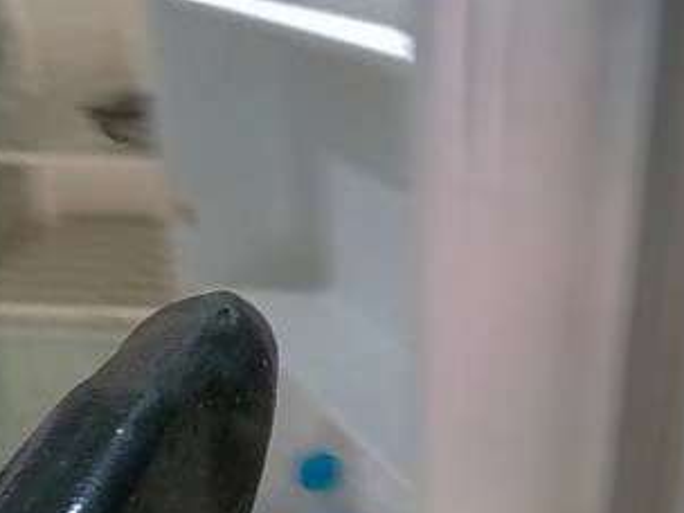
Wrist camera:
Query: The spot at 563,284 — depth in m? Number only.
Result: 0.350
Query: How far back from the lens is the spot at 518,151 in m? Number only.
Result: 0.326
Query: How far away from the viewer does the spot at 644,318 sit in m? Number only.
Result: 0.351
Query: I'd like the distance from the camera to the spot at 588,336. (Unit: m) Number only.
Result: 0.361
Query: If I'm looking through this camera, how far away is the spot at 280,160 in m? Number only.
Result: 0.659
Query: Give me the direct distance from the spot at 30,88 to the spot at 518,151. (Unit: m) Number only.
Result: 0.902
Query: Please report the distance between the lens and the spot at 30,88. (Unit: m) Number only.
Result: 1.115
